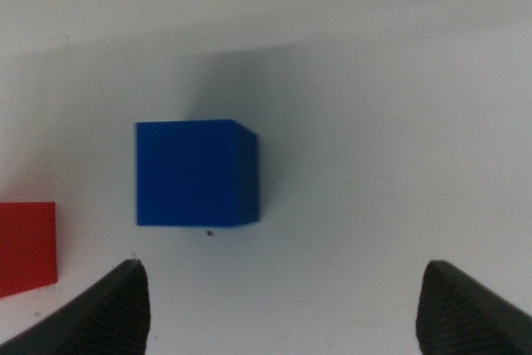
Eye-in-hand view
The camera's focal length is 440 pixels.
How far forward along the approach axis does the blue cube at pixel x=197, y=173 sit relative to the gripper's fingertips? 9.2 cm
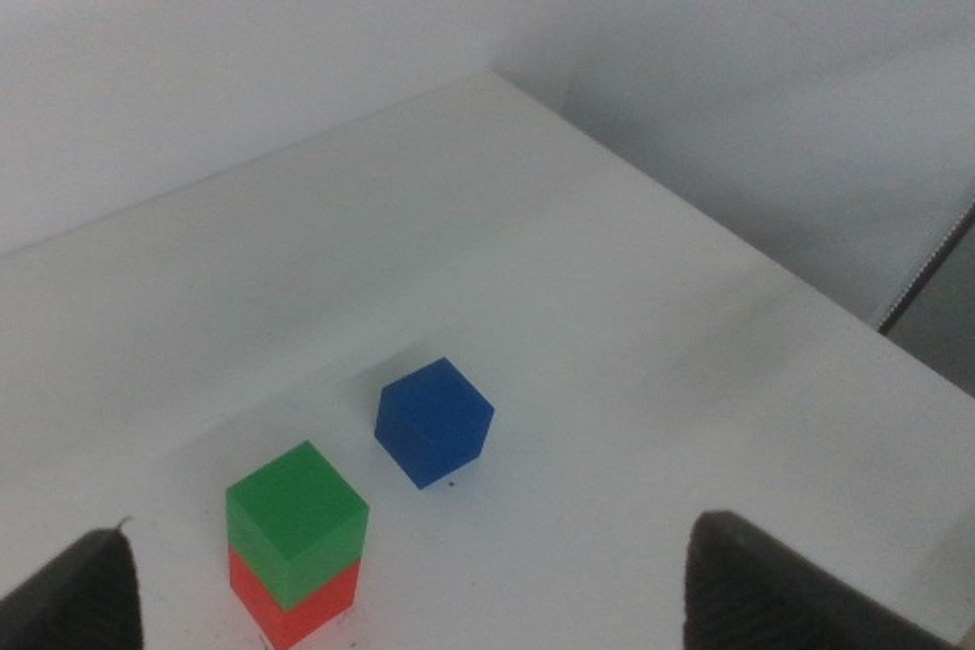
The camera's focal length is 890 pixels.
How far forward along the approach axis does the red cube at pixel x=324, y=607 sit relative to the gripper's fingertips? 29.2 cm
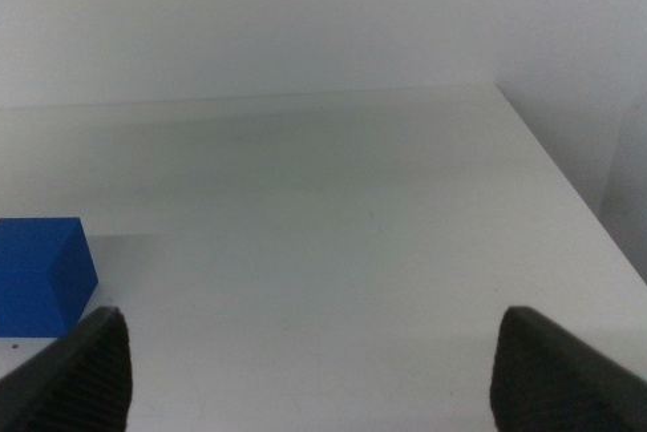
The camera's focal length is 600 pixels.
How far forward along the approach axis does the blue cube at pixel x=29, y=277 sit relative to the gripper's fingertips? 18.0 cm
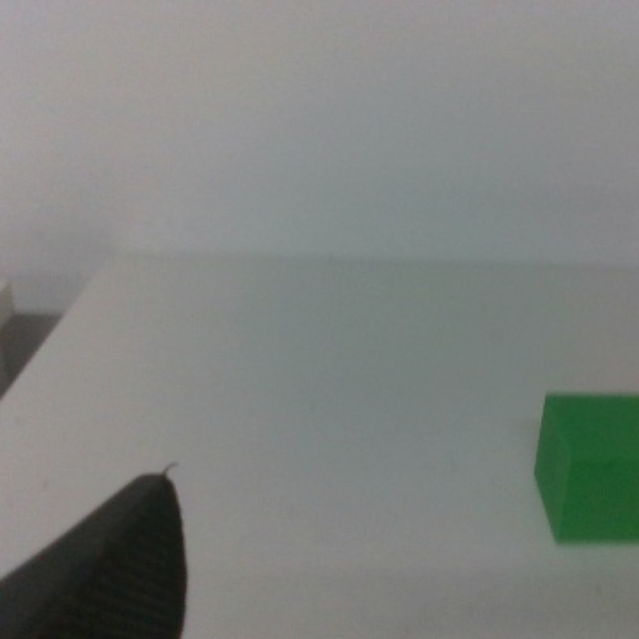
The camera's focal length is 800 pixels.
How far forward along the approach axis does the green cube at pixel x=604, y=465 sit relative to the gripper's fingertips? 19.5 cm
